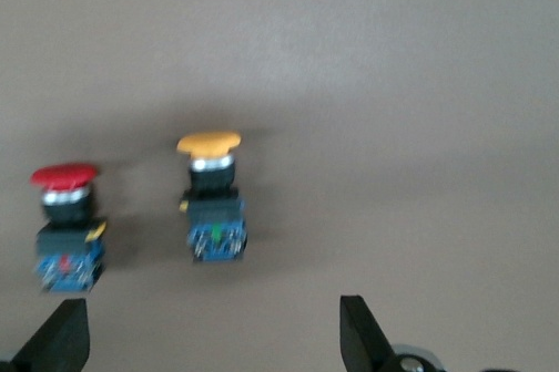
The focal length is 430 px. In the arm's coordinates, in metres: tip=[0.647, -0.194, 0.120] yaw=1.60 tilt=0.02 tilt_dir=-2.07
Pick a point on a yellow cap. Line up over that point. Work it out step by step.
Yellow cap: at (213, 144)
Going straight down, the gripper lands at: (226, 226)
Gap right in the image ≈ -0.006 m
Gap up in the image ≈ 0.052 m
Image right, in the arm's axes = (cos(yaw), sin(yaw)) = (cos(1.60), sin(1.60)) = (-0.029, 1.000)
Image up, in the arm's axes = (-sin(yaw), cos(yaw)) = (-1.000, -0.029)
Move = gap right * image right + gap up * image up = -0.006 * (-0.029, 1.000) + 0.052 * (-1.000, -0.029) = (-0.052, -0.008) m
Target = tip + move = (0.647, -0.194) + (-0.052, -0.008) = (0.595, -0.202) m
Length of the move = sqrt((-0.052)^2 + (-0.008)^2) = 0.053 m
Already lined up (within 0.02 m)? 0.053 >= 0.02, so no
